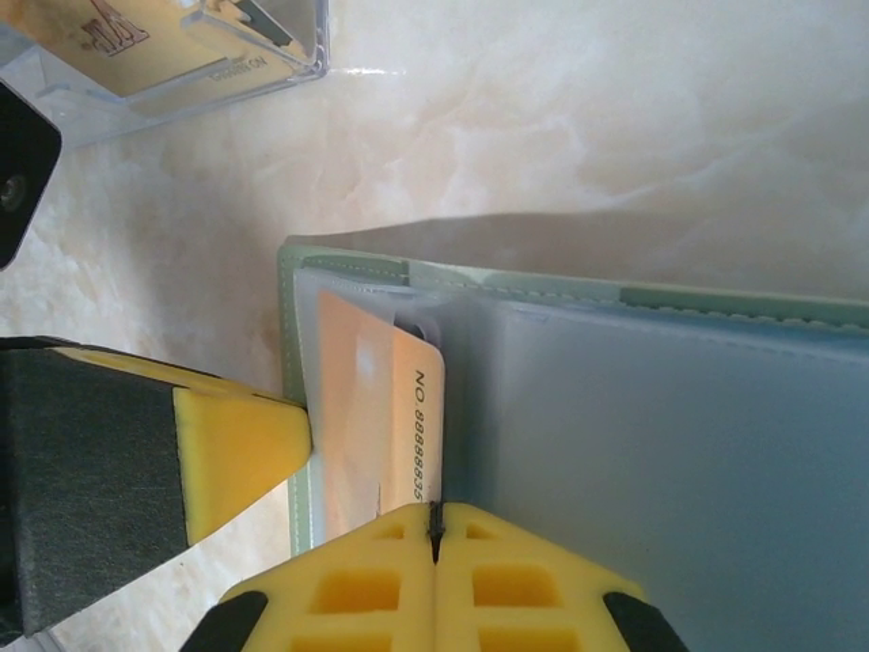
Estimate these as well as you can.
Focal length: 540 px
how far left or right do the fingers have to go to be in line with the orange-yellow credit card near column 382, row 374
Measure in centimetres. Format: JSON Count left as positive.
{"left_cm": 1.2}
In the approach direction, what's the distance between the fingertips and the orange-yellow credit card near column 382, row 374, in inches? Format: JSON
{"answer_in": 1.3}
